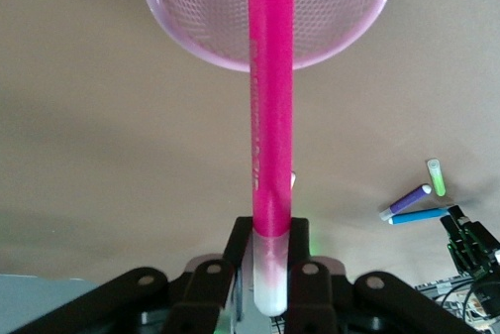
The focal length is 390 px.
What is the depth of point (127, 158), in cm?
40.9
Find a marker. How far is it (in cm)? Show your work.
Location: (271, 117)
Edge pixels: (251, 139), (292, 139)
Apparent size = 292 − 251 = 41 px
Actual size ≈ 1.5 cm
Depth = focal length × actual size ÷ apparent size = 390 × 1.5 ÷ 41 = 14.3 cm
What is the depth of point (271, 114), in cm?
13.2
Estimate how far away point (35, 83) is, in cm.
29.6
